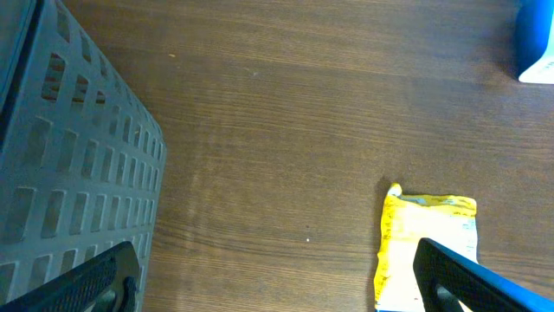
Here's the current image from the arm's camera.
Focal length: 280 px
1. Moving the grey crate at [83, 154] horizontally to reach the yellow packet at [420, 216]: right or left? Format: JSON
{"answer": "right"}
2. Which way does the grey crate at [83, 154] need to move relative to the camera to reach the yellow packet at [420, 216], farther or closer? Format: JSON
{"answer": "farther"}
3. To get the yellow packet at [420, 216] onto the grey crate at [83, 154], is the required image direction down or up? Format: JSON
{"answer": "up"}
